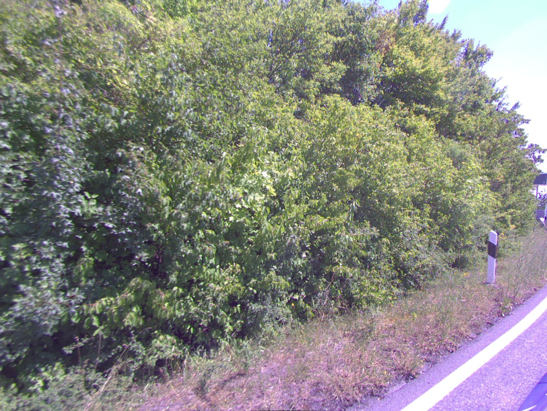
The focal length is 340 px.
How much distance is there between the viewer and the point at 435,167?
7138 millimetres

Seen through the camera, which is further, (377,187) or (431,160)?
(431,160)

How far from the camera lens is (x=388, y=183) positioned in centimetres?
586

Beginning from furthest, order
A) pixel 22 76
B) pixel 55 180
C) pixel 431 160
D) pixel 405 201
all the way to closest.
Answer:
pixel 431 160
pixel 405 201
pixel 22 76
pixel 55 180

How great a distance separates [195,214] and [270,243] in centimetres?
120

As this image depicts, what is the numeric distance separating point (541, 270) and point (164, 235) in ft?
25.2

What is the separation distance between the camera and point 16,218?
107 inches

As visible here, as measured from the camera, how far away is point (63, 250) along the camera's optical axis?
2873mm

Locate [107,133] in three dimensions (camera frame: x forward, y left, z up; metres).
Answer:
(3.17, 1.51, 0.64)

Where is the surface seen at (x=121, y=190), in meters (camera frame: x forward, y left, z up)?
(2.67, 1.17, 0.11)

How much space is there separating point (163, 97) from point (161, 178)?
0.71 meters

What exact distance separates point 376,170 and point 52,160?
455 cm

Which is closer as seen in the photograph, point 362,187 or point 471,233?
point 362,187

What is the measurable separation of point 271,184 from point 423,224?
4.03m

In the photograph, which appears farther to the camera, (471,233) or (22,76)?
(471,233)

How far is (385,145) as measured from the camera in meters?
6.02

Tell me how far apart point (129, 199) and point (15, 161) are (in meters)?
0.84

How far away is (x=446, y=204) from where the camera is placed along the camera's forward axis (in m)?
7.09

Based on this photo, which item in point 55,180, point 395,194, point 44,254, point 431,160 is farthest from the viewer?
point 431,160

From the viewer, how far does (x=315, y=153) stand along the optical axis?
193 inches

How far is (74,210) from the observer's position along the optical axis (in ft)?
8.79

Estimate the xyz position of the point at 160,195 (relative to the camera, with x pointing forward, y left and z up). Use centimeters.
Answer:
(290, 95, 8)

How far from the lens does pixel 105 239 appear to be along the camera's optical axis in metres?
3.14
